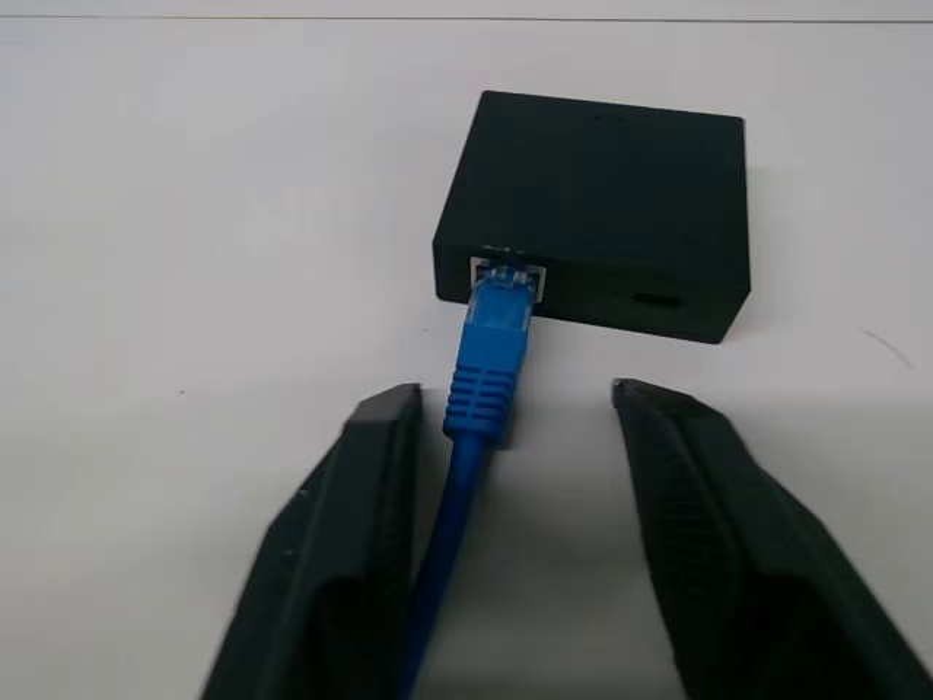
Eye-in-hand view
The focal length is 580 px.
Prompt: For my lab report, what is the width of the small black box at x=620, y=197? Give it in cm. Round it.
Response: About 6 cm across.

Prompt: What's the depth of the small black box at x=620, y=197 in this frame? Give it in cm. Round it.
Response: Approximately 11 cm.

